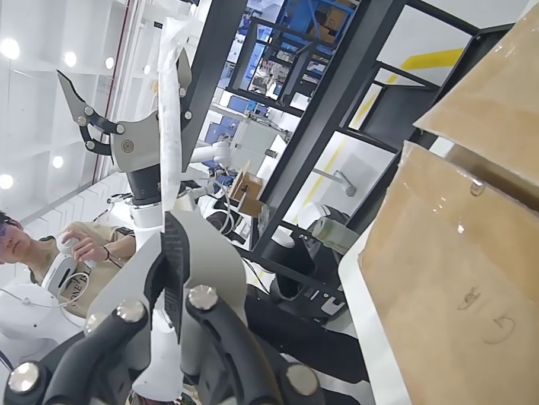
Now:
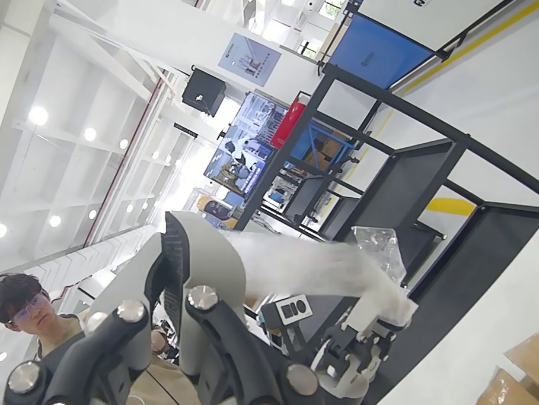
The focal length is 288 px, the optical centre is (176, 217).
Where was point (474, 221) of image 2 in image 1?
[467, 58]
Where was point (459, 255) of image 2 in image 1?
hidden
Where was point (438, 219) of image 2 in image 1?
[441, 75]
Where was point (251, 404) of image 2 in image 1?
on the gripper
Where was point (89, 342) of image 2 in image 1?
on the gripper
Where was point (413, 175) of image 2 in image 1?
out of view
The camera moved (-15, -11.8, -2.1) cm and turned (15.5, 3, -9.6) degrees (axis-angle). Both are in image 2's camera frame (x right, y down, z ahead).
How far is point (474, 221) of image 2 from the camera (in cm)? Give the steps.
In image 1: (467, 58)
Lens distortion: too large to triangulate
Depth by eye ≈ 89.5 cm
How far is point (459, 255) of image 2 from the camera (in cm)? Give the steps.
In image 1: hidden, so can't triangulate
Depth by eye ≈ 89.4 cm
